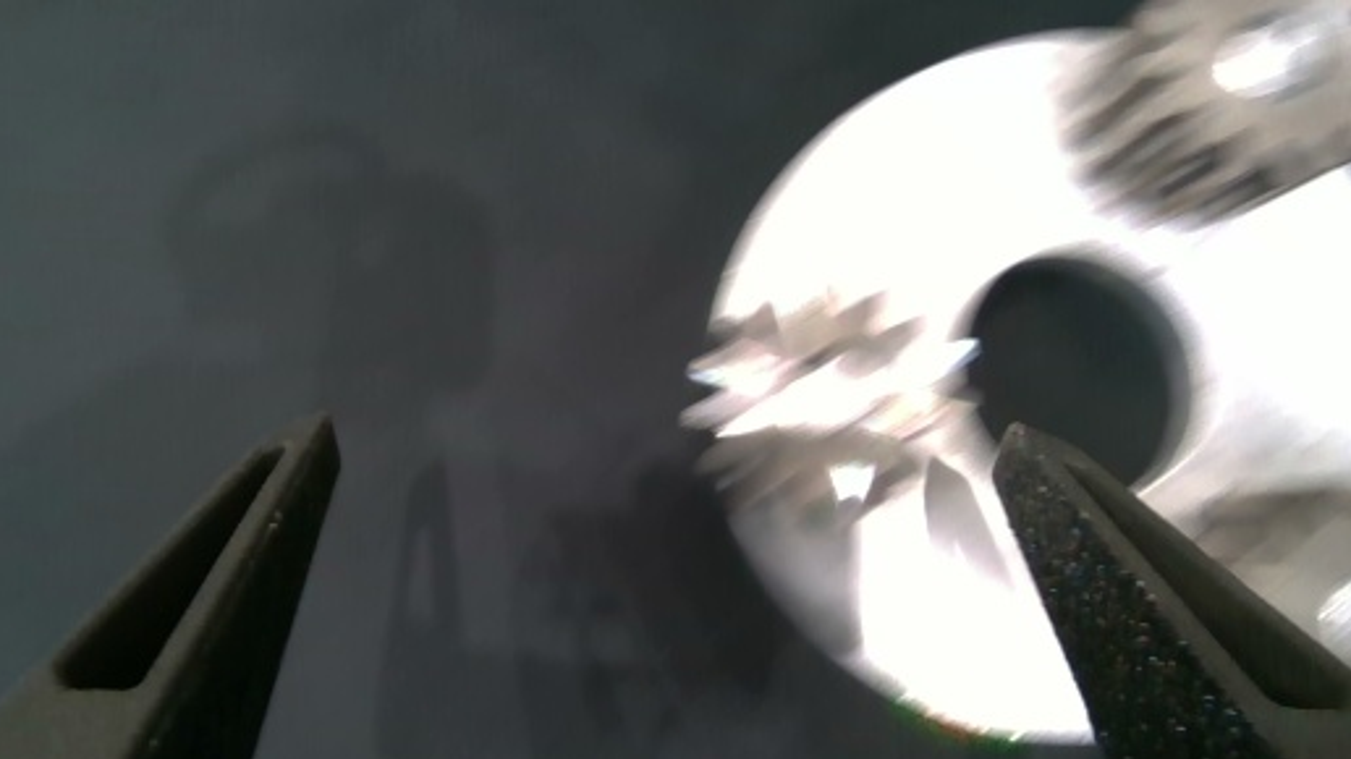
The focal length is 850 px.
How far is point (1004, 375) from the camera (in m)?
0.176
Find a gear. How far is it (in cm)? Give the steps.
Pixel: (833, 383)
Edges: (700, 383), (940, 424)
Apparent size = sqrt((940 - 700)^2 + (424 - 383)^2) = 243 px
Real size: about 4.8 cm
Depth = focal length * real size / apparent size = 850 * 4.8 / 243 = 16.8 cm
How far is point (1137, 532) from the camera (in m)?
0.098
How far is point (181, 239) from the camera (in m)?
0.186
